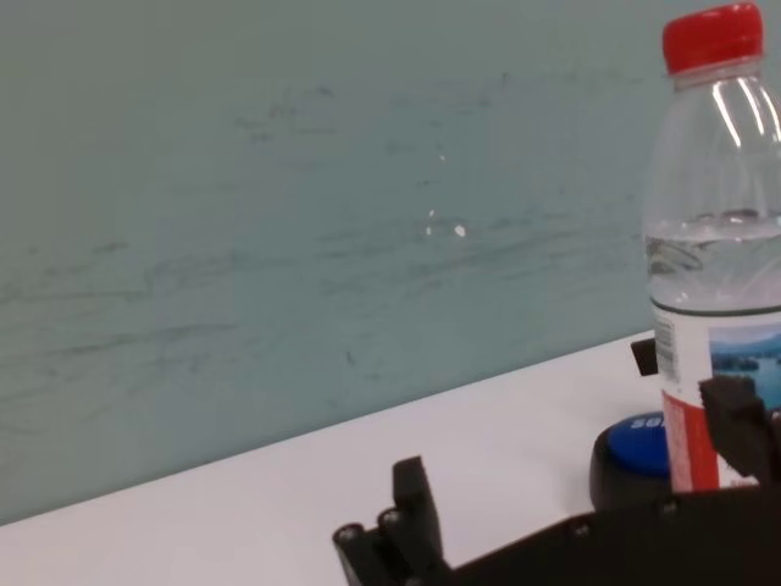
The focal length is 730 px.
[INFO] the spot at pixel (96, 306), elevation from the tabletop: 12.6 centimeters
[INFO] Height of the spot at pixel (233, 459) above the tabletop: 0.0 centimeters
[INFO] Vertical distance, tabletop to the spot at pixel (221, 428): 2.1 centimeters
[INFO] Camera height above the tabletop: 20.8 centimeters
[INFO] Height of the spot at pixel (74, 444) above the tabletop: 3.9 centimeters
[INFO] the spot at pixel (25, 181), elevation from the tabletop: 21.1 centimeters
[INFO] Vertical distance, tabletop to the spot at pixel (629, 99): 19.8 centimeters
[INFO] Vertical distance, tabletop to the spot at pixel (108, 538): 0.0 centimeters
